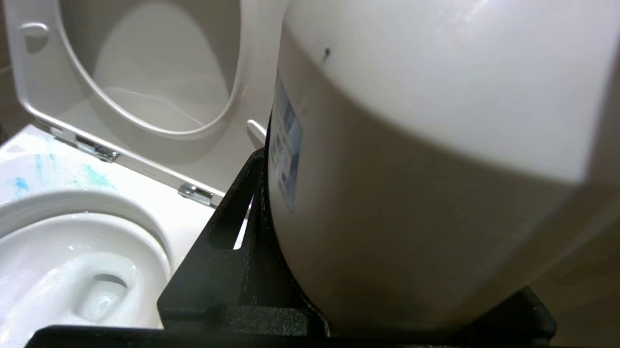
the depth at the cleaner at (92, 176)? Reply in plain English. Somewhere near 48.6cm.
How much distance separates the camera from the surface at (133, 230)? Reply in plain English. 52.3cm or so.
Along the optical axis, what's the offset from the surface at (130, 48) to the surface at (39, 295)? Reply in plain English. by 9.2cm
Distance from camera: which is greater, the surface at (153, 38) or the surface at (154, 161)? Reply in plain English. My answer is the surface at (154, 161).
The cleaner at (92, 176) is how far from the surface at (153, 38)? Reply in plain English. The distance is about 24.0cm.
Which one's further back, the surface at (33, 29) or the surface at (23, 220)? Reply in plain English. The surface at (23, 220) is deeper.
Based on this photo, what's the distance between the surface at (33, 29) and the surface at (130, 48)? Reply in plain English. Estimated: 11.1cm.
